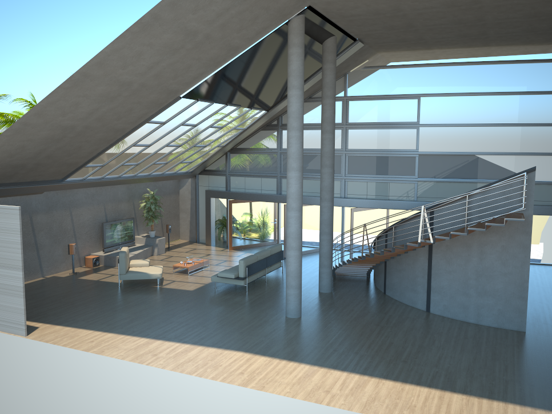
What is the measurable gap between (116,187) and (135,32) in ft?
33.3

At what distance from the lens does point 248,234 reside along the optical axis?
2025 centimetres

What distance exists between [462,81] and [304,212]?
7.04m

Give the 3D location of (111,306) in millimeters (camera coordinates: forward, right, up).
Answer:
(12756, -4132, -2507)

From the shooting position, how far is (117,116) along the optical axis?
1208 centimetres

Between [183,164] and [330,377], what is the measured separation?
11.8 metres

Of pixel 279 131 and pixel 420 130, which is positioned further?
pixel 279 131

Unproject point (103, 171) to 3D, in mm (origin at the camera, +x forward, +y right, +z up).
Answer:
(15409, -5244, 1075)

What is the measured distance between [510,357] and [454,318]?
2224 mm

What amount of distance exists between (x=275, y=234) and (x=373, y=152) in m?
5.93

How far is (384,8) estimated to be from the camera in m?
11.3

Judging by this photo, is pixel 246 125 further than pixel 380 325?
Yes

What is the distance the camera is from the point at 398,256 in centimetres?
1299

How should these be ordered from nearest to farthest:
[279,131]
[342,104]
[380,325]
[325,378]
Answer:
[325,378]
[380,325]
[342,104]
[279,131]

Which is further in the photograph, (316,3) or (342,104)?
(342,104)

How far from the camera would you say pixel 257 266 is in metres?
14.6

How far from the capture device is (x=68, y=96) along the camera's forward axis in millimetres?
10103

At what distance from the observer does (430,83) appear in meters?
16.3

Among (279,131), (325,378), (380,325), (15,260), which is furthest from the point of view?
(279,131)

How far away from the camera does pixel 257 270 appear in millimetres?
14580

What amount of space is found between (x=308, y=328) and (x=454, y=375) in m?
3.37

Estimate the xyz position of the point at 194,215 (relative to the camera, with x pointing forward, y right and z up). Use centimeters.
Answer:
(2145, -347, -36)

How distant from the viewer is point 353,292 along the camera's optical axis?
1416cm
